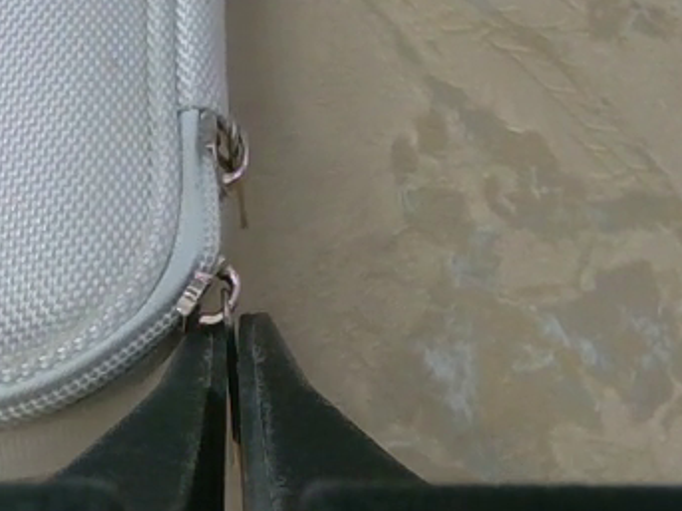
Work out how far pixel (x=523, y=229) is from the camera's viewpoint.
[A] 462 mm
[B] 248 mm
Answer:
B
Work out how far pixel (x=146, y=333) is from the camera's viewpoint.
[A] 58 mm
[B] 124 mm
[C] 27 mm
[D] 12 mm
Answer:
B
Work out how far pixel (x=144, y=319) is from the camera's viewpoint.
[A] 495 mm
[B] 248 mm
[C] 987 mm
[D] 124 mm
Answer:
D
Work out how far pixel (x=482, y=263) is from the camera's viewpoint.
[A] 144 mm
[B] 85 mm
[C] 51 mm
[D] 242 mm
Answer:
D
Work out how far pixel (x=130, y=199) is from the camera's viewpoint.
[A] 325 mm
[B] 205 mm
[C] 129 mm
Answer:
C
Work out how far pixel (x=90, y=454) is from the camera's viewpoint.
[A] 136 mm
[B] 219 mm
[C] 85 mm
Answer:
C
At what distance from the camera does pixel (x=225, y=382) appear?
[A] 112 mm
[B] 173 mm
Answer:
A
